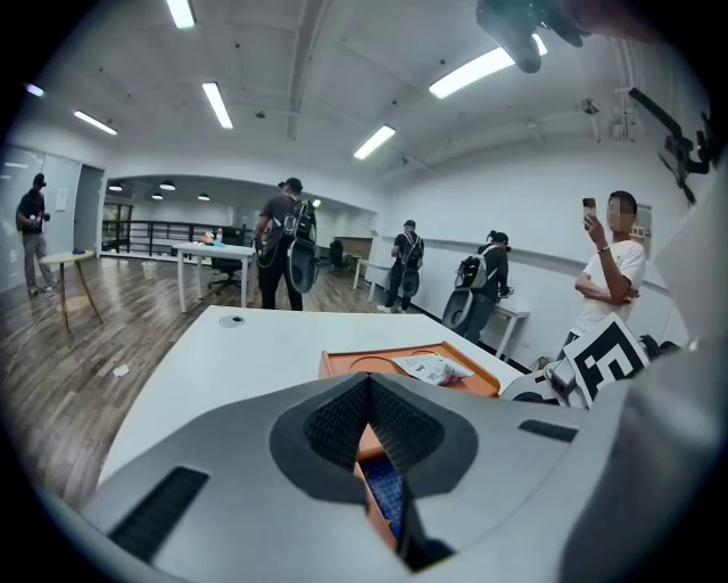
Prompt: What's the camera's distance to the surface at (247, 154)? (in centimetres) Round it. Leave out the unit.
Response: 277

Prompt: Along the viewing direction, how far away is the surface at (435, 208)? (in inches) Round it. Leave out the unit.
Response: 118

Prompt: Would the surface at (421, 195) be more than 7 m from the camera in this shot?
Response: nope

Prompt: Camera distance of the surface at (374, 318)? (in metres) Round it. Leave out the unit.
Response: 0.60

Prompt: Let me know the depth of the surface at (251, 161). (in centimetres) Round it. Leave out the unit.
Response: 288

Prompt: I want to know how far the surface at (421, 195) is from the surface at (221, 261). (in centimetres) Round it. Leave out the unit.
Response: 386

